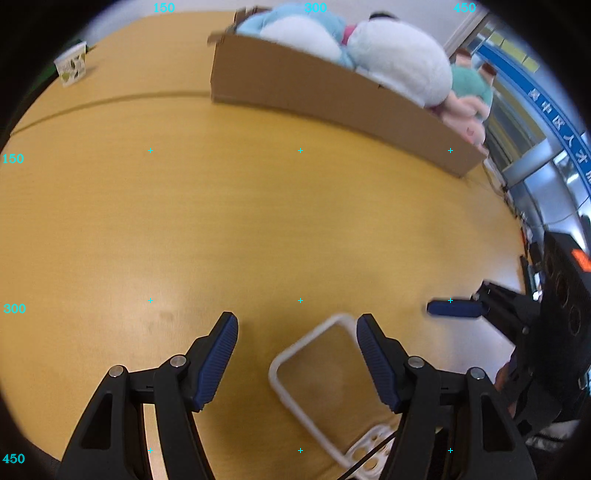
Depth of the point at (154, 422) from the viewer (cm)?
9.0 centimetres

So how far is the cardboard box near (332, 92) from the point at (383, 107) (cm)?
6.5 centimetres

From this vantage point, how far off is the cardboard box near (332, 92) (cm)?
19.4 centimetres

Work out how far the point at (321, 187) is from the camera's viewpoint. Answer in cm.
18.6 centimetres

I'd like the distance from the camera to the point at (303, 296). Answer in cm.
14.9 centimetres

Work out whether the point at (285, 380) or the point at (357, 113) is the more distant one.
the point at (357, 113)

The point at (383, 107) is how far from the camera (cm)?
21.0 centimetres

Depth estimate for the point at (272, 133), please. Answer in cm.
19.1 centimetres

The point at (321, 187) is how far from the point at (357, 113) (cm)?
12.6 centimetres

